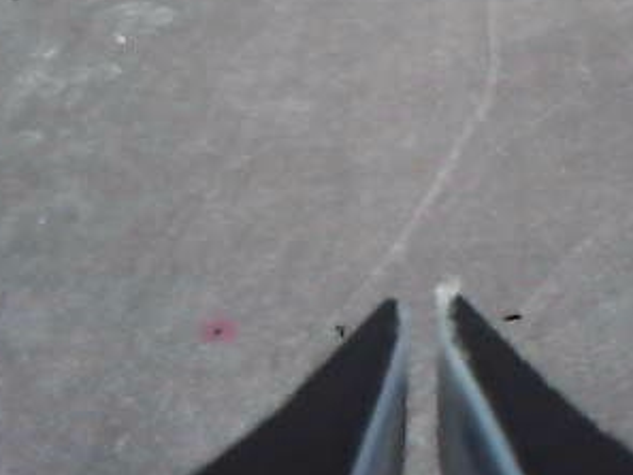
Give me the depth of the spot at pixel 133,169. Report lengths in inches. about 14.6 in
Estimate depth: the spot at pixel 114,469. Report lengths in inches. about 10.6 in
What's the distance from my viewpoint to the spot at pixel 254,312 in inches? about 12.1 in
The spot at pixel 152,437 or the spot at pixel 3,154, which one's closer? the spot at pixel 152,437
farther from camera: the spot at pixel 410,282 than the spot at pixel 538,69? Answer yes or no. no
Please estimate how far the spot at pixel 133,169 lies from the spot at pixel 3,154. Report lengths in inches. about 2.1 in
Can you measure the spot at pixel 152,437 to the spot at pixel 538,69 in inches? about 8.9 in
